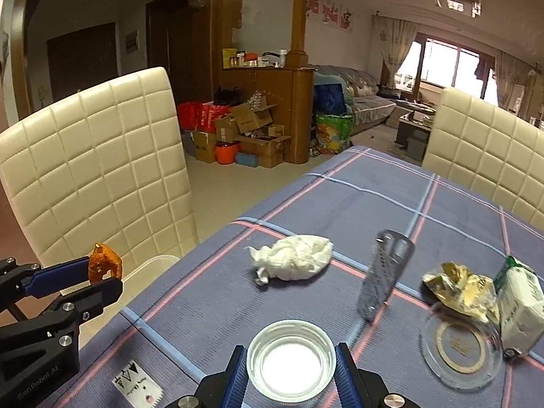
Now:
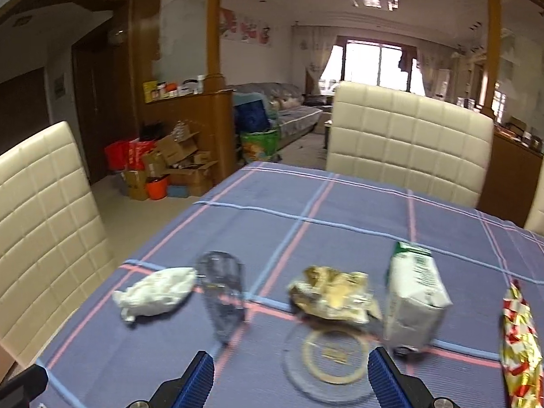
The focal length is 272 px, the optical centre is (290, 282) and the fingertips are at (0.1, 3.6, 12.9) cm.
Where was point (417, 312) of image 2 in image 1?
[534, 321]
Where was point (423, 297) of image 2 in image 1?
[541, 309]
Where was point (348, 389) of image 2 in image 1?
[469, 379]
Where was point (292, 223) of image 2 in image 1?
[411, 216]
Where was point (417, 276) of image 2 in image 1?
[531, 290]
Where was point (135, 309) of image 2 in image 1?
[274, 270]
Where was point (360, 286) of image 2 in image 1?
[487, 289]
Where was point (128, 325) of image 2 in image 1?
[258, 286]
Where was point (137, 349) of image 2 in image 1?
[269, 314]
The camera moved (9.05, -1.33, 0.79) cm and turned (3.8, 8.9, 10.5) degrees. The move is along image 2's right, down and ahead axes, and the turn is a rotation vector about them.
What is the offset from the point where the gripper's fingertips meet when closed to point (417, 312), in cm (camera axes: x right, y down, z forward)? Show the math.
Match in image 1: (534, 321)
Lens distortion: too large to triangulate
Depth by eye ≈ 17.9 cm
Right of the camera ≈ 9.1 cm
Down from the camera ≈ 2.1 cm
From the fingertips = (right, down, depth) - fingertips = (9.1, 2.1, 17.9) - (0.1, 3.6, 12.9) = (9.0, -1.5, 5.0) cm
Is that point where the fingertips would close? no
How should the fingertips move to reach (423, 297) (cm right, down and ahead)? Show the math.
Match in image 1: (541, 309)
Lens distortion: too large to triangulate
Depth by eye ≈ 17.5 cm
Right of the camera ≈ 9.3 cm
Down from the camera ≈ 1.1 cm
From the fingertips = (right, down, depth) - fingertips = (9.3, 1.1, 17.5) - (0.1, 3.6, 12.9) = (9.2, -2.5, 4.6) cm
Is that point where the fingertips would close? no
